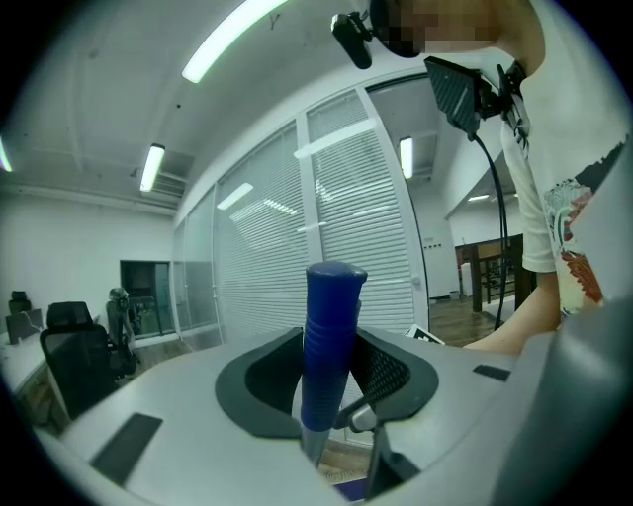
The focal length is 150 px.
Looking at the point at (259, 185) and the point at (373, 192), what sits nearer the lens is the point at (373, 192).
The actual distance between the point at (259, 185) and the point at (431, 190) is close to 402.0 cm.
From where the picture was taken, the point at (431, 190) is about 312.3 cm away.
